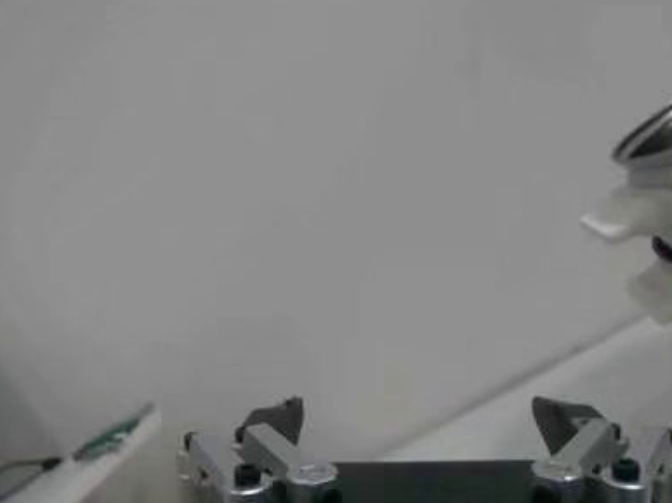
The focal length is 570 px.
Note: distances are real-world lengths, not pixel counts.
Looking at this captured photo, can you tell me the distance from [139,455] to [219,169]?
0.40 metres

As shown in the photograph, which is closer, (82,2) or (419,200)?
(419,200)

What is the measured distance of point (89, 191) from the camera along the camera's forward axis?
2.427 ft

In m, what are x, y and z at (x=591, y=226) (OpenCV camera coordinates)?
(0.162, -0.016, 0.348)

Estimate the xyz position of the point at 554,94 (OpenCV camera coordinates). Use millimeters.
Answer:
(245, -175, 623)

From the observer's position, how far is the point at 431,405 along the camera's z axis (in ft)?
2.29

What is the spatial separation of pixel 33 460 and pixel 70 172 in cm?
37.6

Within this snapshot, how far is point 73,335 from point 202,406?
192mm

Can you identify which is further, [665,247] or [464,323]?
[464,323]

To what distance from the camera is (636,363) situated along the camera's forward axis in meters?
0.55

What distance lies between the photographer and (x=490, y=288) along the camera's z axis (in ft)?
2.19

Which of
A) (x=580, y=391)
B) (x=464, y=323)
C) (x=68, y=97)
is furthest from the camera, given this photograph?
(x=68, y=97)

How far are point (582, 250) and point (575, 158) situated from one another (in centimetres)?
10.6

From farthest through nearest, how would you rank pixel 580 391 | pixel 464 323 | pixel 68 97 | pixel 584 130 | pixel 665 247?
pixel 68 97 > pixel 464 323 > pixel 584 130 > pixel 580 391 > pixel 665 247

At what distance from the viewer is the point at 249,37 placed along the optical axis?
678 millimetres

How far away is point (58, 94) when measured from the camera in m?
0.73

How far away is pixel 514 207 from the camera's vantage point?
648mm

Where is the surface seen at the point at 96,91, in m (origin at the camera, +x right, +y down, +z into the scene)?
(-0.286, -0.192, 0.722)

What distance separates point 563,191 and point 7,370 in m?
0.75

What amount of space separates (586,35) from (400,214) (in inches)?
11.16

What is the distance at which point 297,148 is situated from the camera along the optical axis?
2.245ft

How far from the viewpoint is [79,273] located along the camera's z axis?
2.486 ft
